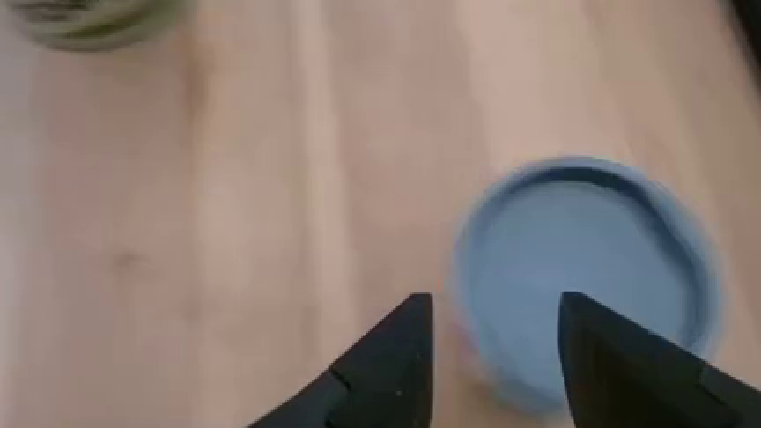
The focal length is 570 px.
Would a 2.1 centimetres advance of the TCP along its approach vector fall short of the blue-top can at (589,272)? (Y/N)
Y
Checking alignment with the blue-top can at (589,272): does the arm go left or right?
Relative to the end effector, the blue-top can at (589,272) falls on the right.
